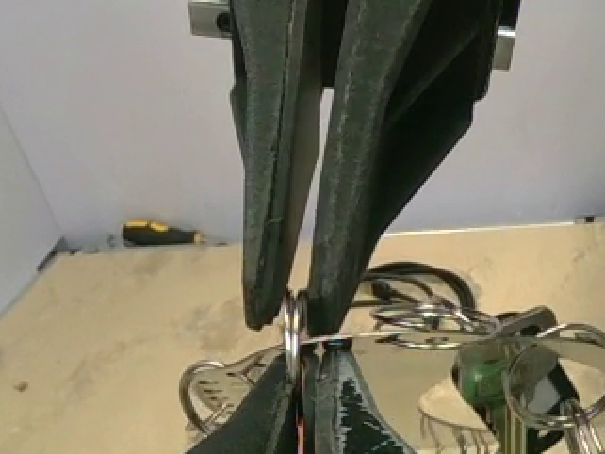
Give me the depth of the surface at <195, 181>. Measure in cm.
Roughly 96.9cm.

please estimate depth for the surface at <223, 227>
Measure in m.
Its depth is about 0.992m.

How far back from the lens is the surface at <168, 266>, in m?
0.919m or so.

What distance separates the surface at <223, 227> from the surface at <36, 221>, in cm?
Around 24.3cm, point to point.

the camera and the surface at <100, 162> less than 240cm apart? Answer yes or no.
Yes

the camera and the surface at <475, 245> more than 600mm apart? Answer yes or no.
Yes

